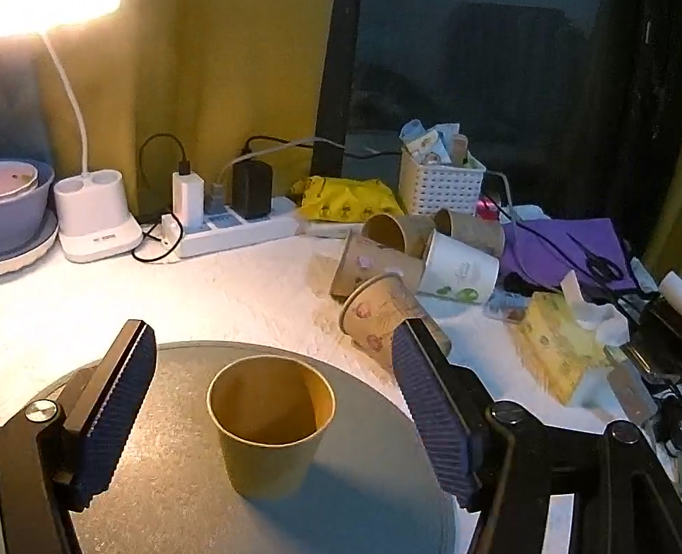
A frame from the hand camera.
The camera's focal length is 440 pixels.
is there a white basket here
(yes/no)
yes
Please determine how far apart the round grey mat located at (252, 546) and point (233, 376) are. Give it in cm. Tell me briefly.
Around 10.9 centimetres.
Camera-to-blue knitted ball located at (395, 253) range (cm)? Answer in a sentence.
There isn't a blue knitted ball in this view.
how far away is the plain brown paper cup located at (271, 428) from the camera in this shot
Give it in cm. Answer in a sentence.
That's 27.9 centimetres.
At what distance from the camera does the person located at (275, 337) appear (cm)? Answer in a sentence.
No person in view, so I can't say.
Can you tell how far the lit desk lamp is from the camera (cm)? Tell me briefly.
Roughly 24.1 centimetres.
